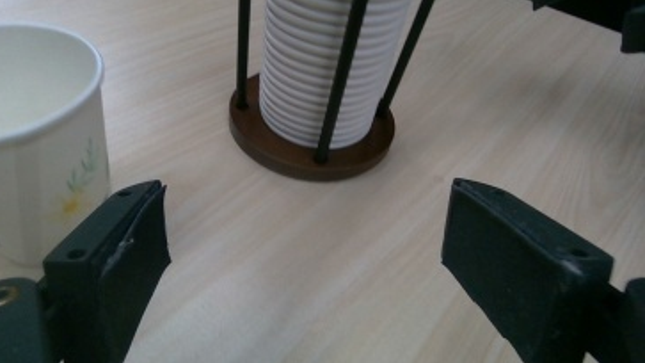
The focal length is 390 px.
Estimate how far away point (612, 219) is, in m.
0.231
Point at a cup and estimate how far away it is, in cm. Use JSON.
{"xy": [0, 137], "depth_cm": 10.9}
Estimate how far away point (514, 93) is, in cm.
32.0
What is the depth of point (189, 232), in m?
0.191
